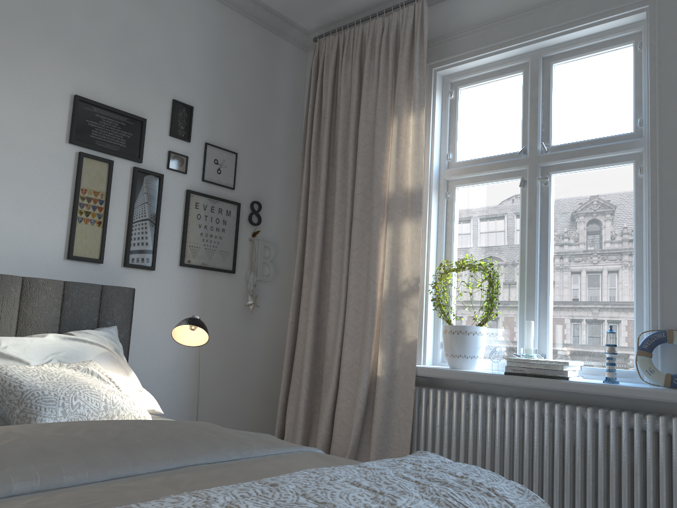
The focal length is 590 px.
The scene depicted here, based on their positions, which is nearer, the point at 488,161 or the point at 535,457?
the point at 535,457

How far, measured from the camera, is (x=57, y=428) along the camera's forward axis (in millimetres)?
1432

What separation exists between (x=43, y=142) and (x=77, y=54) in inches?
18.4

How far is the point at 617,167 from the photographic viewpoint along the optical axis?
265cm

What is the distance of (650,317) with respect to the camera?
2.38 meters

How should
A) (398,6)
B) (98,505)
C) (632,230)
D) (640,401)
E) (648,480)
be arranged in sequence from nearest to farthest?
(98,505) < (648,480) < (640,401) < (632,230) < (398,6)

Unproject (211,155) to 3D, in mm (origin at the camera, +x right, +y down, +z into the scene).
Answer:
(-715, -612, 3292)

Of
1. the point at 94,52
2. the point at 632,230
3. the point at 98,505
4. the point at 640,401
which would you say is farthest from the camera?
the point at 94,52

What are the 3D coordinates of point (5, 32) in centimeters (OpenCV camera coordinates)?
(-142, -99, 250)

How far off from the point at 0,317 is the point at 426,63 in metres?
2.27

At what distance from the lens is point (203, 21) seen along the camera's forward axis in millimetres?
3291

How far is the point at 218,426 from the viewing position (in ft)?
6.24

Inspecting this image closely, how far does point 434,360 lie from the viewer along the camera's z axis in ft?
10.1

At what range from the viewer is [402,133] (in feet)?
9.92

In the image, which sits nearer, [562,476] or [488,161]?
[562,476]

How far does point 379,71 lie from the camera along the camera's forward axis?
3.21 metres

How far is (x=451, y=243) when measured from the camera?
10.3ft

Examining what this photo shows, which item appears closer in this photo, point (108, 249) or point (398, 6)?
point (108, 249)

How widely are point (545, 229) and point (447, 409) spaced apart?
98 cm

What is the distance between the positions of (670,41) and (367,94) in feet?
4.73

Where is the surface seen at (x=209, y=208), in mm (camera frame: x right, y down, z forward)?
(-717, -316, 3268)

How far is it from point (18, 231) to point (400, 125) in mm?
1862

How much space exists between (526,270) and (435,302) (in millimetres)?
483
